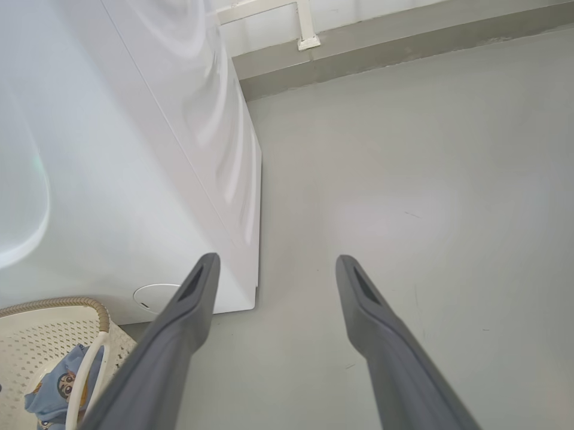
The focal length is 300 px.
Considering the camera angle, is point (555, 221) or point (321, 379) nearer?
point (321, 379)

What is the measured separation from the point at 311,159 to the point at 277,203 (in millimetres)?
147

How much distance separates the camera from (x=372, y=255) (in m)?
0.46

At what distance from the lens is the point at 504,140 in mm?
571

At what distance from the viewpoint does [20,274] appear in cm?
33.3

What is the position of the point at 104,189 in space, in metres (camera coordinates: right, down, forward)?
(-0.158, -0.022, 0.243)

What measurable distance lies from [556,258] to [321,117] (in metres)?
0.56

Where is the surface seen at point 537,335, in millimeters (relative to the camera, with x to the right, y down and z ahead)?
(285, 137, 339)

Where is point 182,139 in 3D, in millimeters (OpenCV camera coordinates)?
(-98, -71, 269)

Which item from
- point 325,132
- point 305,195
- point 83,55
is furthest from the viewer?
point 325,132

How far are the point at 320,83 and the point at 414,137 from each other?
15.30 inches

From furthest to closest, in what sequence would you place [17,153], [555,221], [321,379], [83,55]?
[555,221], [321,379], [17,153], [83,55]

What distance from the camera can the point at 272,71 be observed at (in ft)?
2.78

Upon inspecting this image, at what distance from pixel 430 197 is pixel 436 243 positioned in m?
0.10

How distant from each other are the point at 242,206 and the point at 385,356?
0.40m

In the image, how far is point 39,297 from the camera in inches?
14.71

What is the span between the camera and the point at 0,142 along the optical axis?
0.22m

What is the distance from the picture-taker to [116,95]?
0.19m

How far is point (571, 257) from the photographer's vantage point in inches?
15.35

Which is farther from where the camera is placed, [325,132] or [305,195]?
[325,132]

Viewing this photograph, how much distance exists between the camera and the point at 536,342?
1.096 feet

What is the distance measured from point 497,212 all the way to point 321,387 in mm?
371

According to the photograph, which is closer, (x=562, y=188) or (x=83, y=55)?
(x=83, y=55)
